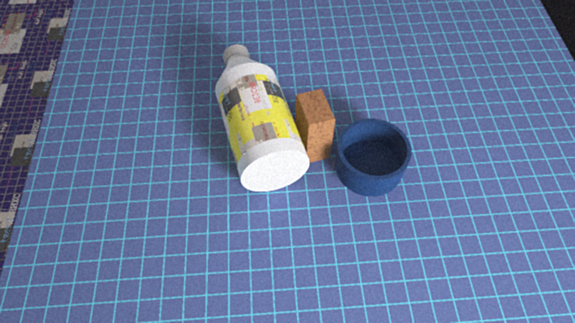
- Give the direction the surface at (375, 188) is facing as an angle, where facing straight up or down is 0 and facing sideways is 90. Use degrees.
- About 88 deg.
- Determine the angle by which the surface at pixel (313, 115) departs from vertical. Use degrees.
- About 90 deg.
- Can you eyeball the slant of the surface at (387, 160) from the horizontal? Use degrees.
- About 0 deg.
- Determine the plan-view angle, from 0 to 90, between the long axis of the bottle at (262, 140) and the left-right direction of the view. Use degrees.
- About 73 deg.
